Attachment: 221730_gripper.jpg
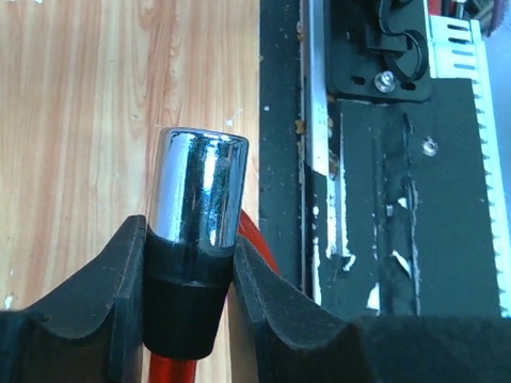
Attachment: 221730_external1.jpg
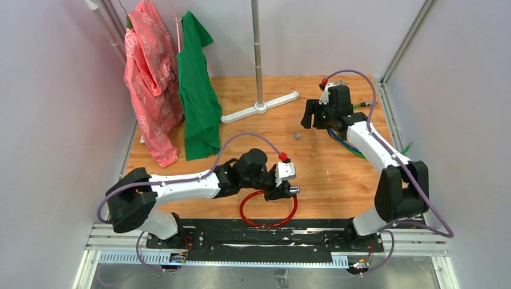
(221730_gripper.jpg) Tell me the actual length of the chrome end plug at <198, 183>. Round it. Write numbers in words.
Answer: six centimetres
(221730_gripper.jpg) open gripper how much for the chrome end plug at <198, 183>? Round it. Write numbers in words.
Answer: two centimetres
